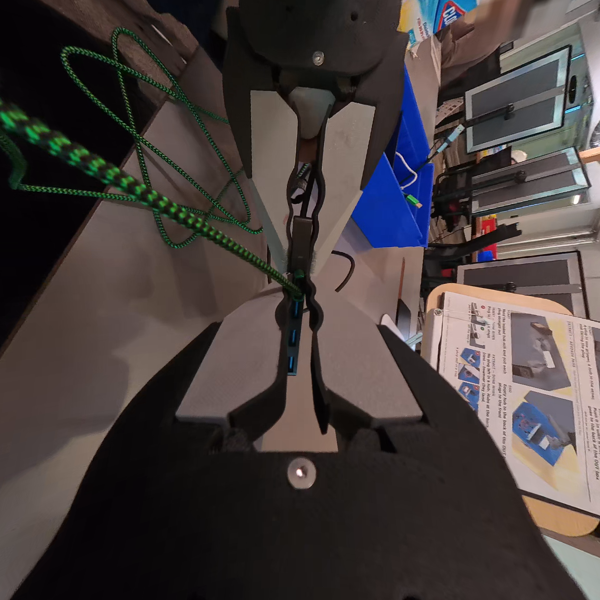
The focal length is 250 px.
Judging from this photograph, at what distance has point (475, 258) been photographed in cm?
234.2

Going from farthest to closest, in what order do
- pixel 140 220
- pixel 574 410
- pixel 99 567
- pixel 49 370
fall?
pixel 574 410, pixel 140 220, pixel 49 370, pixel 99 567

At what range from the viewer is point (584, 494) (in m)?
0.34

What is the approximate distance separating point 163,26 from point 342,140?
1.34m

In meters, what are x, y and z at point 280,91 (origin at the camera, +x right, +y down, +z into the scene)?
(-0.010, -0.110, 0.133)

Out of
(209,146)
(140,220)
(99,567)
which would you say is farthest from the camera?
(209,146)

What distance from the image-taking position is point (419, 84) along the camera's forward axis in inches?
34.35

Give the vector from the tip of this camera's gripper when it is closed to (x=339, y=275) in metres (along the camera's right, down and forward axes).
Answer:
(0.068, -0.028, 0.277)

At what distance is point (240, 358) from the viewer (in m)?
0.08

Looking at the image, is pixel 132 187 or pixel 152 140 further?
pixel 152 140

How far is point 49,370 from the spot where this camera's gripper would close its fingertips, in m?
0.17

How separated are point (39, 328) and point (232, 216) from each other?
6.71 inches

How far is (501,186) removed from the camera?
976mm

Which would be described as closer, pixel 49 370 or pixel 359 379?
pixel 359 379

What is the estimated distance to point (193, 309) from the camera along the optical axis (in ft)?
0.75

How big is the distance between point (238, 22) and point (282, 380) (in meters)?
0.16

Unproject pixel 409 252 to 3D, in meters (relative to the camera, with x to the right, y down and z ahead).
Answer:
(0.320, -0.138, 0.734)

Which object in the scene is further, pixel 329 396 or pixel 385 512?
pixel 329 396

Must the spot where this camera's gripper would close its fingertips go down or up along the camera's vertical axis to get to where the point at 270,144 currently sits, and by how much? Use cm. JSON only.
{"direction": "up", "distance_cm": 6.8}

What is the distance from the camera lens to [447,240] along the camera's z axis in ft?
12.68

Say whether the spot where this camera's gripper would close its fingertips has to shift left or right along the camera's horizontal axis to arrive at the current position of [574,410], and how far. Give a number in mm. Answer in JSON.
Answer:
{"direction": "right", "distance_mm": 412}

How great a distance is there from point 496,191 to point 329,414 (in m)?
1.26

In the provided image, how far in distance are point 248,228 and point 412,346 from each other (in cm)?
45.7

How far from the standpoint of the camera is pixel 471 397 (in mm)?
399

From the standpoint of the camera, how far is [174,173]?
21.9cm

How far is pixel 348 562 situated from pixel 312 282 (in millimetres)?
98

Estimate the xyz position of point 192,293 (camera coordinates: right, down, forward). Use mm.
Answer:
(-98, -6, 228)
